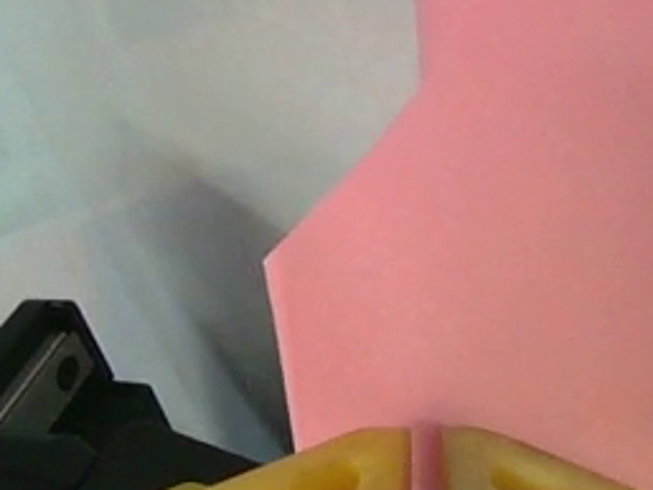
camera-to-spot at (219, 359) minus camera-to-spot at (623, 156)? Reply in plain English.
12.5cm behind.
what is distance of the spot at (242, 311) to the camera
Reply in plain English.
It's 18.9cm away.
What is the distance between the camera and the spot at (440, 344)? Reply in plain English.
Roughly 11.5cm.
